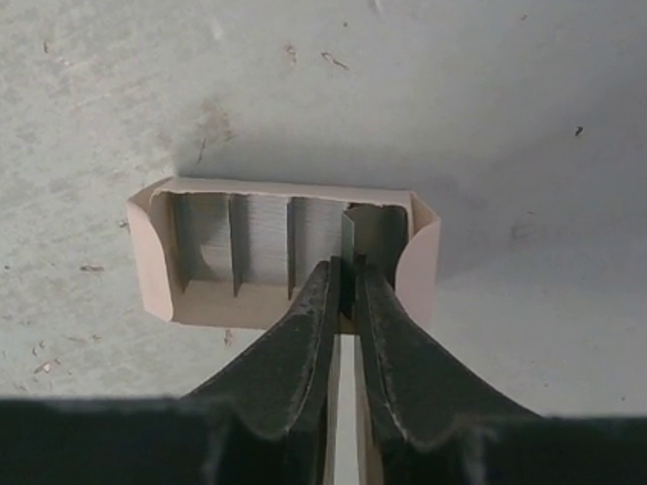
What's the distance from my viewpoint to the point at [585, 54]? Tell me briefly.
Close to 0.123 m.
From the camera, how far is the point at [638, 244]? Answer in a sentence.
I'd estimate 0.143 m.
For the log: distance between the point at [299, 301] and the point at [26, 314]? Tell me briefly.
Estimated: 0.097 m.
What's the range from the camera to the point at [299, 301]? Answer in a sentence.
It's about 0.114 m away.
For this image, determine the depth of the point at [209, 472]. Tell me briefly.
About 0.033 m.
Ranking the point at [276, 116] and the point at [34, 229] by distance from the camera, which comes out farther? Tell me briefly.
Farther: the point at [34, 229]
